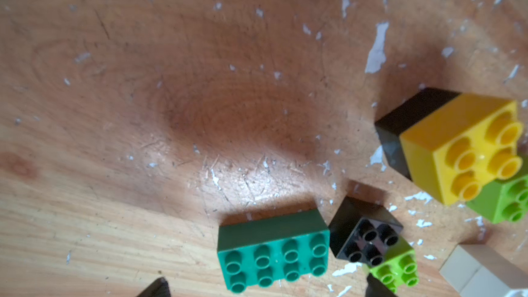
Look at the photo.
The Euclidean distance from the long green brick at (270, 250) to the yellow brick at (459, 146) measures 95 millimeters.
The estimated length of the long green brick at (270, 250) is 63 millimeters.
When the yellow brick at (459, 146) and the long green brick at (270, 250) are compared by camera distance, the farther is the long green brick.
